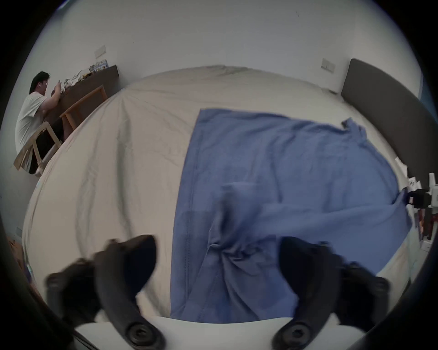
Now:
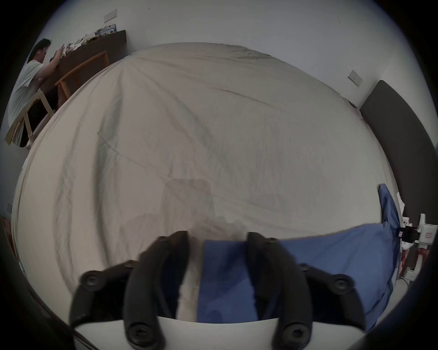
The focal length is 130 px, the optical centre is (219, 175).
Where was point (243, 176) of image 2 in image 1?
[212, 146]
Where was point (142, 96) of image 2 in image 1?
[144, 116]
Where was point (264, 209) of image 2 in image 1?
[227, 161]
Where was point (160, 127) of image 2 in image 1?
[159, 131]
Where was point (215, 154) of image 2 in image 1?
[194, 138]
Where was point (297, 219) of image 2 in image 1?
[256, 165]
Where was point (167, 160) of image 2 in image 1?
[165, 145]
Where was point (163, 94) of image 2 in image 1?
[159, 113]
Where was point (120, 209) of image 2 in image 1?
[135, 174]
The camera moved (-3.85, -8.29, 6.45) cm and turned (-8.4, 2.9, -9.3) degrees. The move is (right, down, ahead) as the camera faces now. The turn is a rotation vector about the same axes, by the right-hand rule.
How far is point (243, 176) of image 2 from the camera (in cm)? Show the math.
Match in image 1: (212, 146)
Lens distortion: small
Without the rotation = (212, 146) rotated by (8.4, -2.9, 9.3) degrees = (212, 124)
Parallax in y = 124 - 176 = -52 px
Pixels from centre = 124 - 175 = -51 px
Depth = (focal length * move down - pixels from centre * move ahead) / parallax = (130 * (-8.29) - (-51) * 6.45) / (-52) = (-1077.7 - (-328.95)) / (-52) = -748.75 / (-52) = 14.4 cm
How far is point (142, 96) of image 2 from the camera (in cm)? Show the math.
Match in image 1: (144, 116)
Lens distortion: too large to triangulate
Depth: about 19.2 cm
